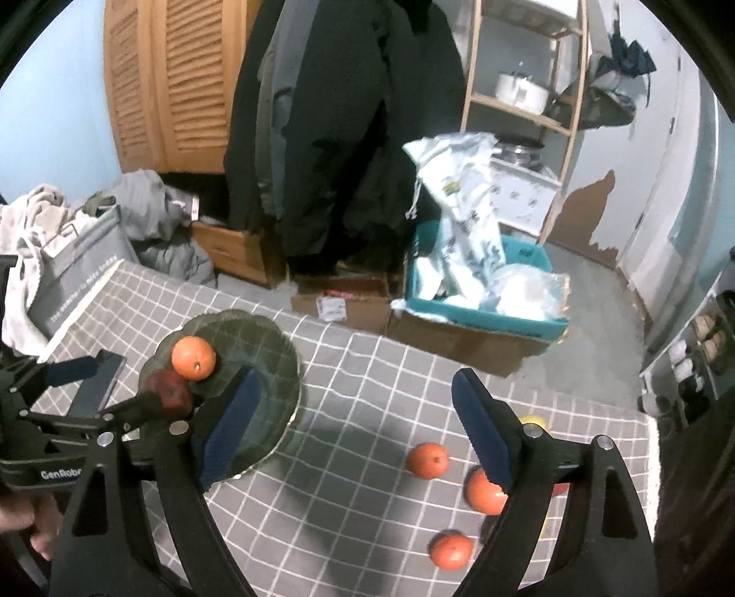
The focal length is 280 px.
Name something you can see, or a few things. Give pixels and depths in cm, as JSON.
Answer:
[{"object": "teal crate", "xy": [481, 317], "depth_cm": 49.0}]

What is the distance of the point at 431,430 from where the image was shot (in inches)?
12.62

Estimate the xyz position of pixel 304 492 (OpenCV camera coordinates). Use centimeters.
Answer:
(-5.4, 20.7, 24.6)

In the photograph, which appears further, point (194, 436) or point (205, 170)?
point (205, 170)

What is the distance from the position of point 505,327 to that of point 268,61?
715 millimetres

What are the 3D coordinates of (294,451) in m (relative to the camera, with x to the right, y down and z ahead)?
(-0.068, 0.172, 0.279)

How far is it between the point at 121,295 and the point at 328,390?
0.471 m

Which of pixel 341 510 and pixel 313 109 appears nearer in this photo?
pixel 341 510

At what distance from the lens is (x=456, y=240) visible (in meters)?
0.528

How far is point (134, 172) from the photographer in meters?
0.660

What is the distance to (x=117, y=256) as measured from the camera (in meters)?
0.491

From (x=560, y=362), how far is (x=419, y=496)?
87.1 cm

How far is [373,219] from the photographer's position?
0.624m

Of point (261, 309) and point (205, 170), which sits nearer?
point (261, 309)

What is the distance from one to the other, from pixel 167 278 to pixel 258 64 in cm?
48.1

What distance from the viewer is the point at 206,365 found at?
336 mm

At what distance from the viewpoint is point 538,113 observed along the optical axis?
507 millimetres

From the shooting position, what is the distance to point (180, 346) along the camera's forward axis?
0.326 m
